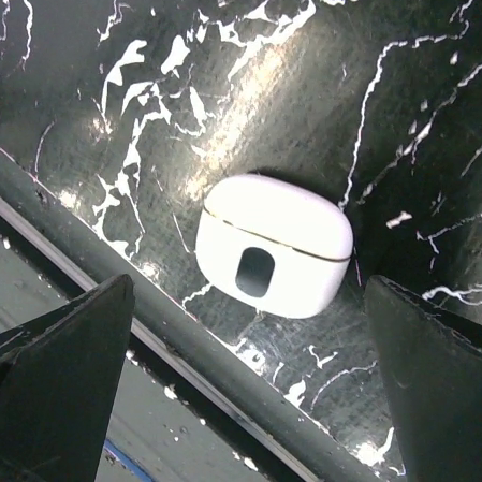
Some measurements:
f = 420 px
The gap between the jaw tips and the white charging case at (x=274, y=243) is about 0.02 metres.
